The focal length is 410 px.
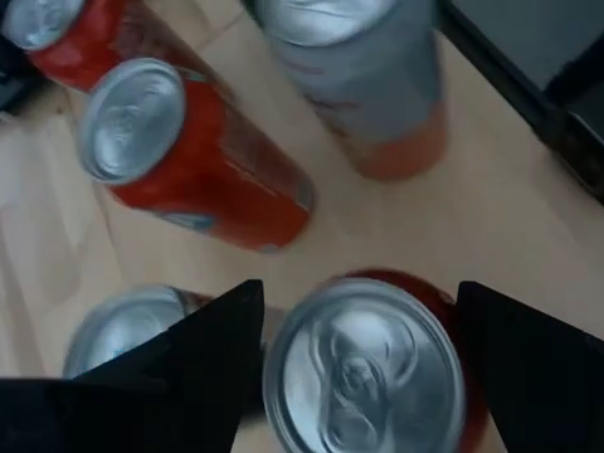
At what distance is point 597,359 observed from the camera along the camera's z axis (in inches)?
2.39

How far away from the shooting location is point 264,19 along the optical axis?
0.16 m

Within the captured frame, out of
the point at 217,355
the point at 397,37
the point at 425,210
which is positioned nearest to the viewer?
the point at 217,355

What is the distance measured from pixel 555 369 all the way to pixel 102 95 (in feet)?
0.61

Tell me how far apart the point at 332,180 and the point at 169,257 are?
0.566ft

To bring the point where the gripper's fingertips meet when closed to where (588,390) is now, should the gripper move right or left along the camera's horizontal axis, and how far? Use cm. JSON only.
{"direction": "right", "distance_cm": 2.6}

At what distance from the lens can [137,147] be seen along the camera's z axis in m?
0.16

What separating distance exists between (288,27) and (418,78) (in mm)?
55

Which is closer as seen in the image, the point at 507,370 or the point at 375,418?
the point at 507,370

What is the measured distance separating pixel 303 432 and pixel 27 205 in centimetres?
45.7

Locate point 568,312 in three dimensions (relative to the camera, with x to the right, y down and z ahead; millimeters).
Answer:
(133, 43, 193)

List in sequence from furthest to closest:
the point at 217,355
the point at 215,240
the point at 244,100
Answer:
1. the point at 215,240
2. the point at 244,100
3. the point at 217,355

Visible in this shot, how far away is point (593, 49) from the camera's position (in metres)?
0.26

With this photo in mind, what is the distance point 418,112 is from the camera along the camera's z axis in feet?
0.59

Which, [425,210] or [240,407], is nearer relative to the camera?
[240,407]

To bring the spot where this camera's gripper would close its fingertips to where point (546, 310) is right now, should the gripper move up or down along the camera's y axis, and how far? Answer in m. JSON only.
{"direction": "down", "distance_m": 0.022}

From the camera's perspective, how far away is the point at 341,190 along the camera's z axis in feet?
0.84

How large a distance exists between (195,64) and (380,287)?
0.22m

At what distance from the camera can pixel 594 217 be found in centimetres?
23.3

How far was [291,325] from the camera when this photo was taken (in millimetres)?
118

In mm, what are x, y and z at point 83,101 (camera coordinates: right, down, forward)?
(-236, -136, 456)

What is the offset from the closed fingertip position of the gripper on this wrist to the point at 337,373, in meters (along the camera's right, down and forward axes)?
(-0.007, 0.020, 0.001)

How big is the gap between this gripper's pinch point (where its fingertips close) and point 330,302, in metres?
0.01

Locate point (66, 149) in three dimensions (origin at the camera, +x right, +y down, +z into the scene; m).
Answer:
(-0.250, -0.082, 0.448)

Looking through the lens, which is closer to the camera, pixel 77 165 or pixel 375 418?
pixel 375 418

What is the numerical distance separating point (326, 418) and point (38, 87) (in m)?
0.54

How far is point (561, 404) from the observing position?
0.209 feet
